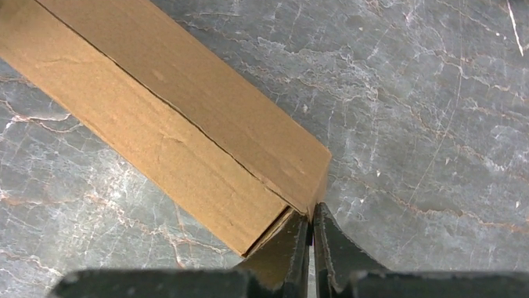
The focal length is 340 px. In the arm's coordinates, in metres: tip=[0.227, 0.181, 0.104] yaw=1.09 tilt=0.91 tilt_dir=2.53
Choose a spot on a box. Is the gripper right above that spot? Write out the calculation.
Box: at (82, 34)
Where the gripper would land: (290, 196)
Error right in the image ≈ -0.085 m
Error up in the image ≈ 0.066 m
Image right, in the arm's axes = (cos(yaw), sin(yaw)) = (cos(1.09), sin(1.09)) = (0.462, 0.887)
Image up, in the arm's axes = (-sin(yaw), cos(yaw)) = (-0.887, 0.462)
Move = error right · image right + error up · image up = -0.085 · (0.462, 0.887) + 0.066 · (-0.887, 0.462) = (-0.098, -0.045) m
Goal = tip + move = (0.227, 0.181) + (-0.098, -0.045) = (0.129, 0.136) m
Length of the move = √((-0.098)² + (-0.045)²) = 0.108 m
Lined up (within 0.02 m)? 0.108 ≥ 0.02, so no
